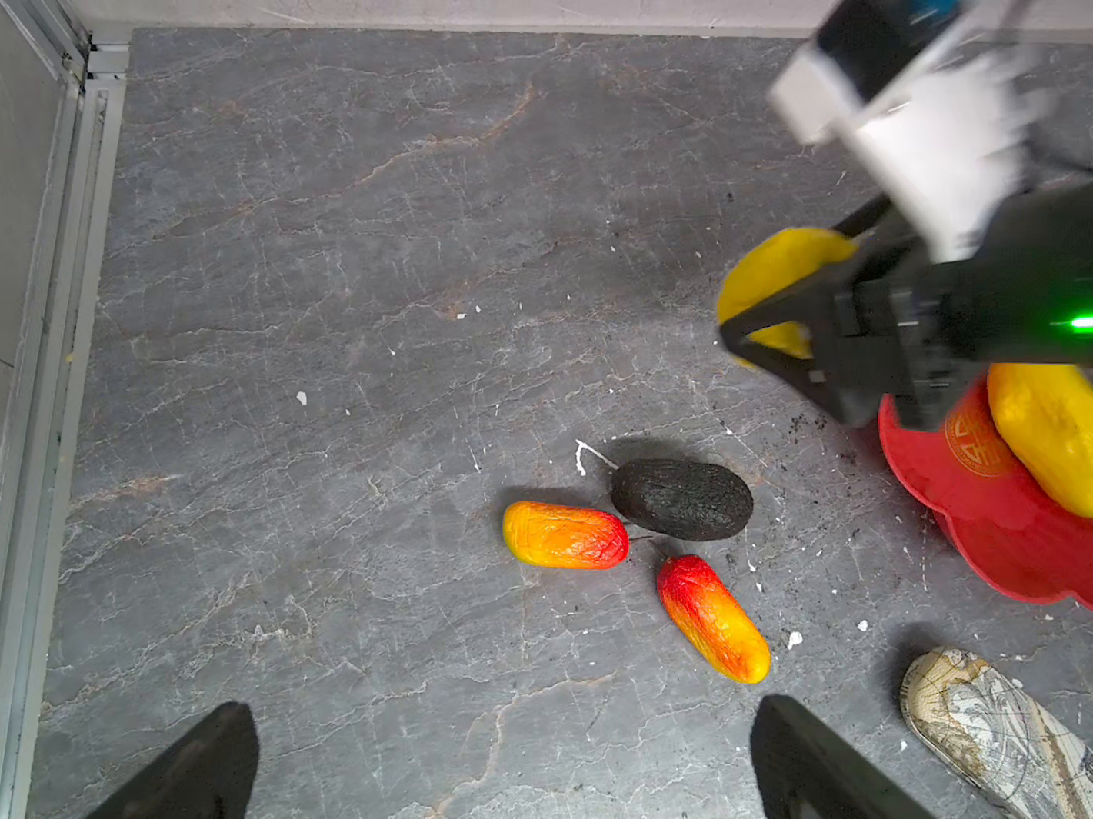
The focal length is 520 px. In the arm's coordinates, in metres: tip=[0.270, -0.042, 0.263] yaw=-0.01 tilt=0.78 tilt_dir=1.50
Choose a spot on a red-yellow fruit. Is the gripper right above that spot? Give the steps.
Red-yellow fruit: at (556, 536)
Spot straight below the gripper: (476, 653)
Gap right in the picture ≈ 0.048 m
Gap up in the picture ≈ 0.067 m
Picture right, in the arm's axes = (cos(yaw), sin(yaw)) = (cos(-0.01), sin(-0.01)) = (1.000, -0.010)
Picture up, in the arm's axes = (-sin(yaw), cos(yaw)) = (0.010, 1.000)
Move = gap right × picture right + gap up × picture up = 0.048 × (1.000, -0.010) + 0.067 × (0.010, 1.000) = (0.049, 0.067) m
Goal = tip + move = (0.270, -0.042) + (0.049, 0.067) = (0.319, 0.025) m
Distance to move = √(0.049² + 0.067²) = 0.083 m
Lined up (within 0.02 m)? 0.083 ≥ 0.02, so no
